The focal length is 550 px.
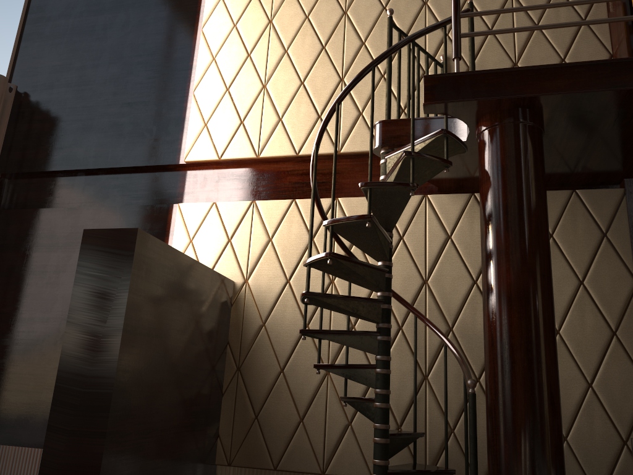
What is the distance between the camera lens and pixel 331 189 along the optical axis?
12.8ft

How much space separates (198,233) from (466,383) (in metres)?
2.17

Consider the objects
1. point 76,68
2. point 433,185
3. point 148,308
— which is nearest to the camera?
point 148,308

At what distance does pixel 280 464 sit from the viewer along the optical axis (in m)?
3.35

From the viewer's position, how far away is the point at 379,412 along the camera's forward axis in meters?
2.74

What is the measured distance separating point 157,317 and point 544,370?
185 centimetres

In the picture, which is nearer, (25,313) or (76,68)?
(25,313)

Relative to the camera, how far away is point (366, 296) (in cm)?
352

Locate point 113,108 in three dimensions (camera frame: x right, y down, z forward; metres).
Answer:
(-1.67, -1.06, 4.52)

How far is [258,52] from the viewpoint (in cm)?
430

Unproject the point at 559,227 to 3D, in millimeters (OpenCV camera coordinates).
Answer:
(1489, -62, 3356)

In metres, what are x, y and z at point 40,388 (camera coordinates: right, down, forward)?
(-1.98, 1.08, 3.93)

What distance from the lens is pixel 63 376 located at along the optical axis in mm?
2510

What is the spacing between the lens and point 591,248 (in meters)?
3.28

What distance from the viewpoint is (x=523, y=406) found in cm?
227

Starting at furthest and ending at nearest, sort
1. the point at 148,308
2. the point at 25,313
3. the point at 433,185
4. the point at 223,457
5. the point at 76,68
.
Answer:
the point at 76,68, the point at 25,313, the point at 433,185, the point at 223,457, the point at 148,308

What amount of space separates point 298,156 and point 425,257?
118 cm

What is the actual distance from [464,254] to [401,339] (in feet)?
2.18

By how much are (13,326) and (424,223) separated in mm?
3136

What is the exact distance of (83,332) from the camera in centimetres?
255

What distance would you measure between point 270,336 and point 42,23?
3.69 meters

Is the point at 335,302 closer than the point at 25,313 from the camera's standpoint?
Yes
